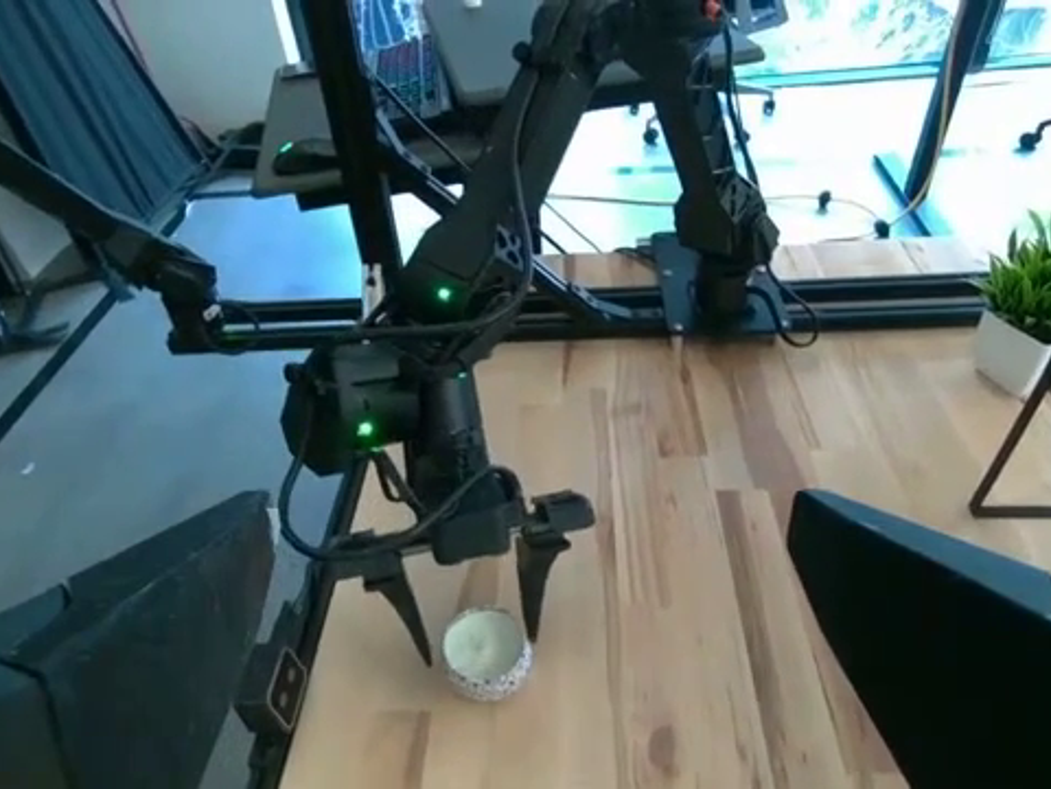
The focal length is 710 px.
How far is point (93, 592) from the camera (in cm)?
7.1
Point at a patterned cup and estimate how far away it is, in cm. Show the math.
Pixel: (489, 656)
Opposite edges: (487, 608), (487, 700)
Size in pixels = 700 - 608 = 92 px
Actual size ~ 6.2 cm
Depth = focal length * actual size / size in pixels = 710 * 6.2 / 92 = 47.8 cm
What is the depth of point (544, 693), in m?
0.497
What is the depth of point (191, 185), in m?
3.368
